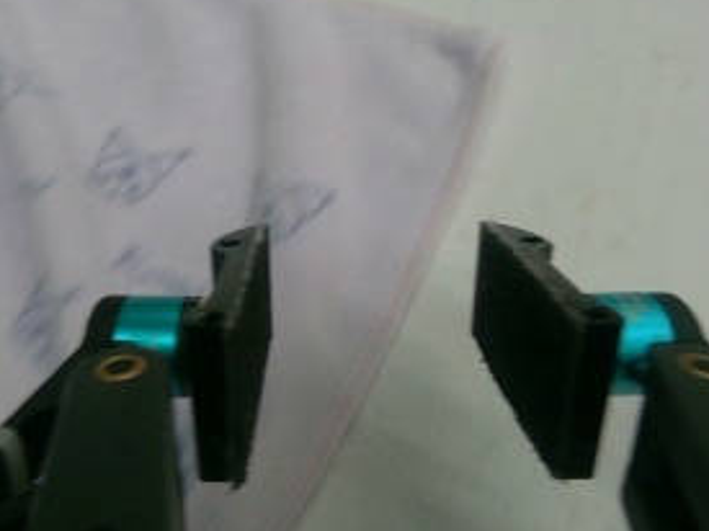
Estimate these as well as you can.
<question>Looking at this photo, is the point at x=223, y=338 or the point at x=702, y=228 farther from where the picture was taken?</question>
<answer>The point at x=702, y=228</answer>
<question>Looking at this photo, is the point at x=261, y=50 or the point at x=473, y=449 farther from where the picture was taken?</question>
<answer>The point at x=261, y=50</answer>
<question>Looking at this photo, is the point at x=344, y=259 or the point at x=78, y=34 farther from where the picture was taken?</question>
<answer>The point at x=78, y=34</answer>
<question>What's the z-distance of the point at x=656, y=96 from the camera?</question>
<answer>17.1 centimetres</answer>
